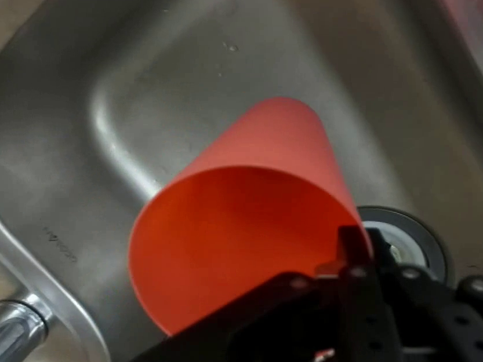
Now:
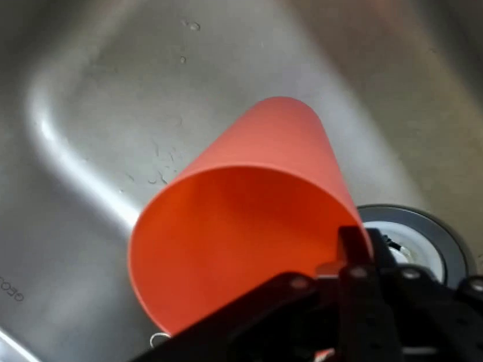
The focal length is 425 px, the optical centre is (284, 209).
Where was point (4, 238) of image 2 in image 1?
[63, 210]
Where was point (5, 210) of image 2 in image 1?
[65, 187]
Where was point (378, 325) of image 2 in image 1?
on the gripper
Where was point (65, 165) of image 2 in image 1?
[111, 154]
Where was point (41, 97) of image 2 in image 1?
[100, 98]
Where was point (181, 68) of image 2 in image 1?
[218, 80]
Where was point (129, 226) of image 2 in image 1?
hidden
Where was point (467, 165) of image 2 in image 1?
[449, 177]
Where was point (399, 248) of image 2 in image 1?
[390, 247]
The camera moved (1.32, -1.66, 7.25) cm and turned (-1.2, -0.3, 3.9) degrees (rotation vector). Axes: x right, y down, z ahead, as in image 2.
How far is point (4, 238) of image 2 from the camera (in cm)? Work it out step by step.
Match in image 1: (63, 210)
Lens distortion: small
Corrected for the turn = (63, 210) rotated by (1.2, 0.3, -3.9) degrees = (66, 216)
Parallax in x = 66 - 4 = 62 px
Pixels from centre = 66 - 284 = -218 px
Depth = (focal length × move right - pixels from centre × move ahead) / parallax = (425 × 1.32 - (-218) × 7.25) / 62 = (561 - (-1580.5)) / 62 = 2141.5 / 62 = 34.5 cm
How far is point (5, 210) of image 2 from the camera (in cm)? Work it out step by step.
Match in image 1: (65, 187)
Lens distortion: small
Corrected for the turn = (65, 187) rotated by (1.2, 0.3, -3.9) degrees = (66, 193)
Parallax in x = 66 - 5 = 61 px
Pixels from centre = 66 - 284 = -218 px
Depth = (focal length × move right - pixels from centre × move ahead) / parallax = (425 × 1.32 - (-218) × 7.25) / 61 = (561 - (-1580.5)) / 61 = 2141.5 / 61 = 35.1 cm
